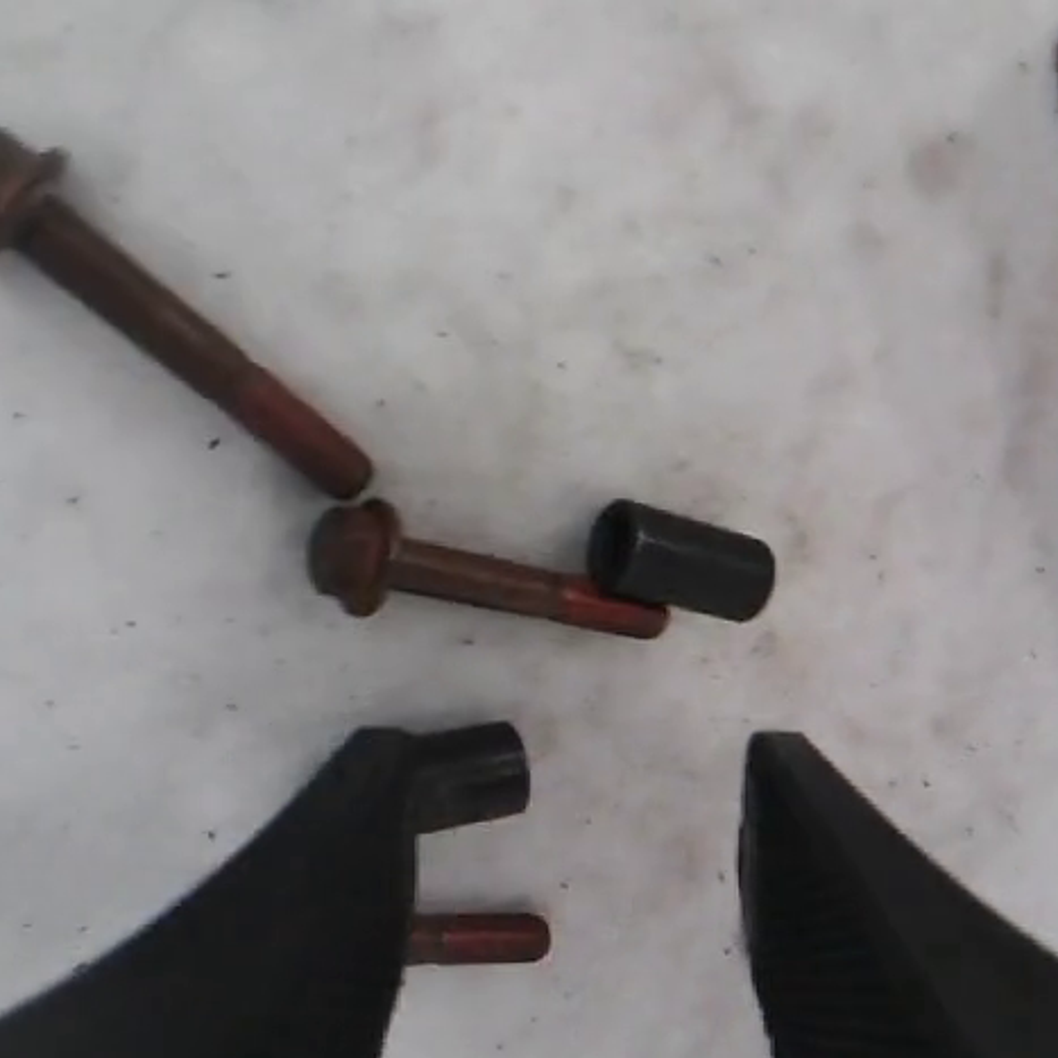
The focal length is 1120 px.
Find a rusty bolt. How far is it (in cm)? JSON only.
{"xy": [474, 574], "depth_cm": 19.9}
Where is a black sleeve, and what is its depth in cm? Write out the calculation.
Position in the image: (680, 560)
Edges: (590, 539), (770, 593)
Span in the image = sqrt((770 - 590)^2 + (593 - 539)^2) = 188 px
Real span ≈ 3.7 cm
Depth = focal length * real span / span in the image = 1120 * 3.7 / 188 = 22.0 cm
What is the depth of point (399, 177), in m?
0.18
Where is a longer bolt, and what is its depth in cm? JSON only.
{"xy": [143, 318], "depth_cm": 16.4}
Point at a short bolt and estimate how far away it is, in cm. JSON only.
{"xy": [476, 934], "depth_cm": 22.8}
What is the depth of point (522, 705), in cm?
22.4
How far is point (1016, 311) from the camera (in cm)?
24.4
